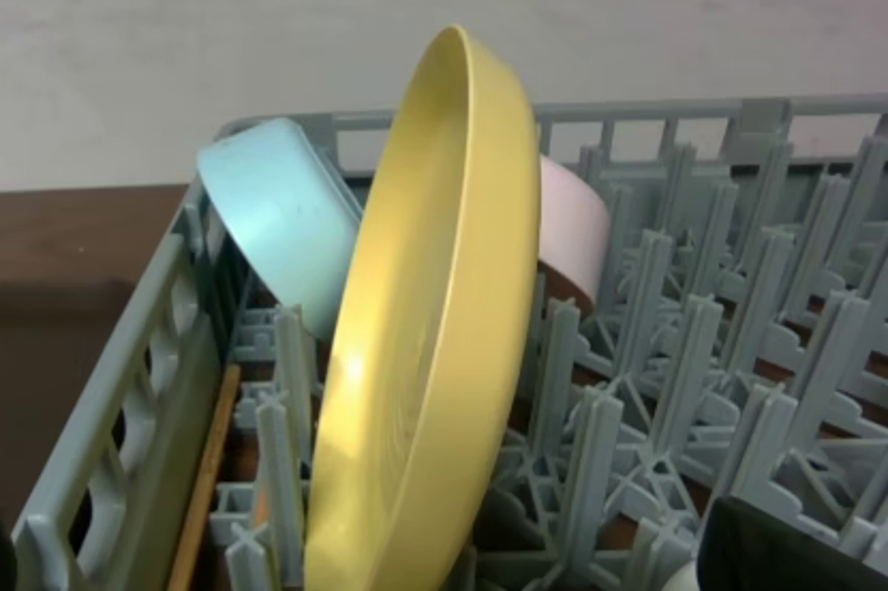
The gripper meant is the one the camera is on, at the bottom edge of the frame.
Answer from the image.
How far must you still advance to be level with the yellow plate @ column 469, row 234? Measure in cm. 6.0cm
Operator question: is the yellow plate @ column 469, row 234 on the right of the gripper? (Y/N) Y
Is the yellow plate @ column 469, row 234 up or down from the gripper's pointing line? up
